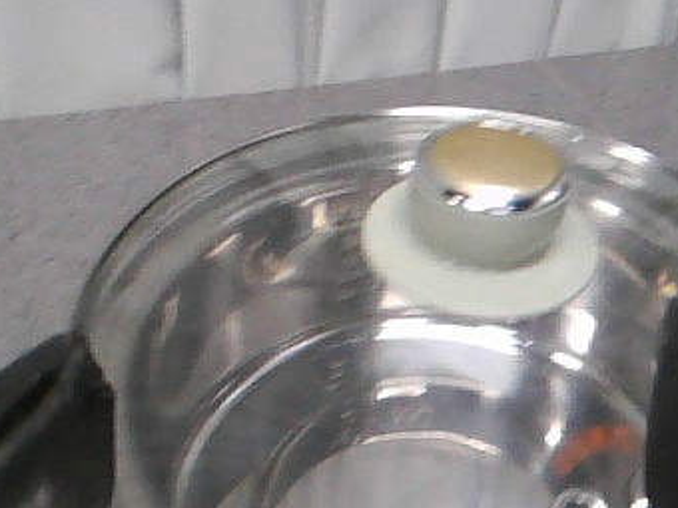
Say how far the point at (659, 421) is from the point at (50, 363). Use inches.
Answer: 2.6 inches
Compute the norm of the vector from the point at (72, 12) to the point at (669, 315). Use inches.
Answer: 22.0 inches
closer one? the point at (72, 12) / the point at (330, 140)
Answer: the point at (330, 140)
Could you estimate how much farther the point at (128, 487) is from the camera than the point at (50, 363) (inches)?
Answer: 6.0 inches
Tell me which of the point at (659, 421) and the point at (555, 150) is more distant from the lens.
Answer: the point at (555, 150)
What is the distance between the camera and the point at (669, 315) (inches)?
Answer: 4.5 inches
